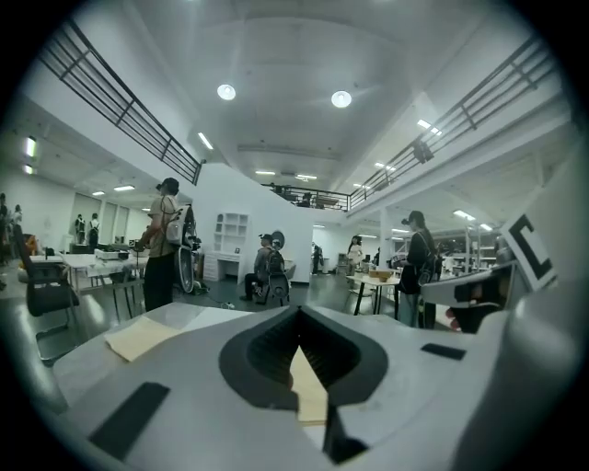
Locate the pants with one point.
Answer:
(139,336)

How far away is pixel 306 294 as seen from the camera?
3.10 meters

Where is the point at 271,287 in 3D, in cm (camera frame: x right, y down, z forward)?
(-40.9, 78.7, 205.6)

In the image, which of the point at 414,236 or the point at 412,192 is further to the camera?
the point at 412,192

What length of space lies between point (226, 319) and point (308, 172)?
28.171 ft

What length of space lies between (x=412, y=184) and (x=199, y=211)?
561.9 cm

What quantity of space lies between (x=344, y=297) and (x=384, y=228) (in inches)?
79.70

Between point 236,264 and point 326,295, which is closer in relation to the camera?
point 326,295

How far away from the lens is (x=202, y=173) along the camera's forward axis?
391.6 centimetres

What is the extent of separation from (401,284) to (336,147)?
6.34m

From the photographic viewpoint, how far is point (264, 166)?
302.64 inches

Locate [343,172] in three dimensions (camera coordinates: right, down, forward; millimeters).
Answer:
(2410, -3362, 6685)

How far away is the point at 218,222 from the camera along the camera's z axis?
3.67 meters

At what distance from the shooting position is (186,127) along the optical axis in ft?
9.94

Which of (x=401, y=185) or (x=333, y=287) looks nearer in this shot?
(x=401, y=185)

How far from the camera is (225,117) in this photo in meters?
4.02

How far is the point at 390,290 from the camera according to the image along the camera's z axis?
3043 millimetres

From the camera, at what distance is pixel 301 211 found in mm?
4141
